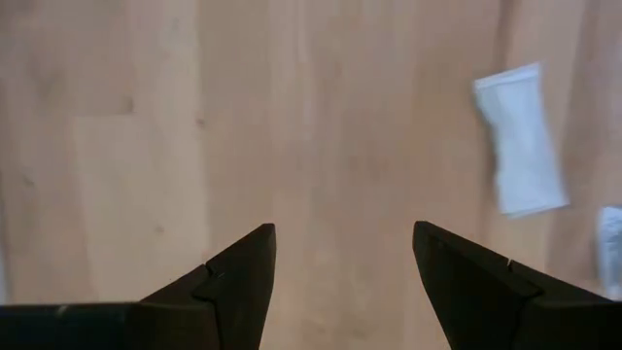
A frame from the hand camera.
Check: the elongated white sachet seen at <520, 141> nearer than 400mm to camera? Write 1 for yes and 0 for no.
1
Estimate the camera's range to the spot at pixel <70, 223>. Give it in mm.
230mm
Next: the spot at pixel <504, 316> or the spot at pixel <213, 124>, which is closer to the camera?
The spot at pixel <504, 316>
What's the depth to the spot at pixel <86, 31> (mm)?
203mm
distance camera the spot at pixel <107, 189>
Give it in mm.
222mm
